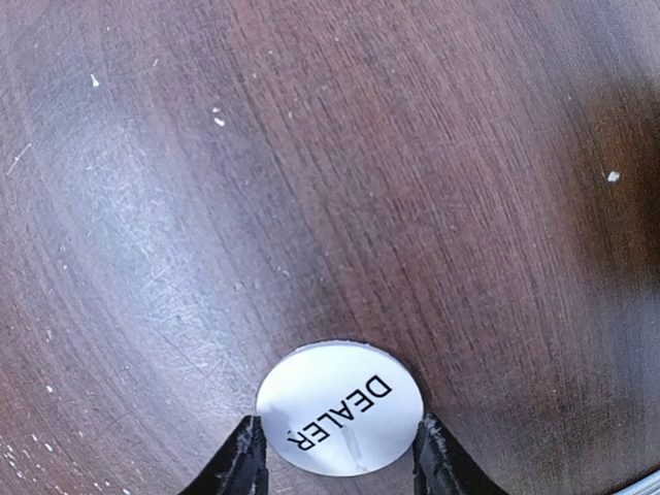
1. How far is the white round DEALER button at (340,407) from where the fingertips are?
13 millimeters
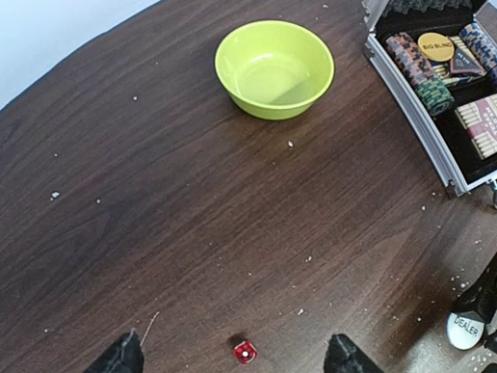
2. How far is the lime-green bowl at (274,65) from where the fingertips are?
308 millimeters
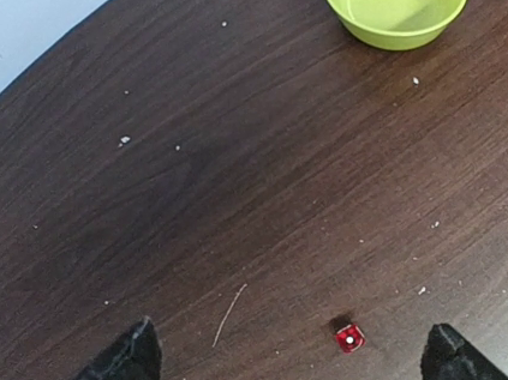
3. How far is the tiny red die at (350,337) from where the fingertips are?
179 millimeters
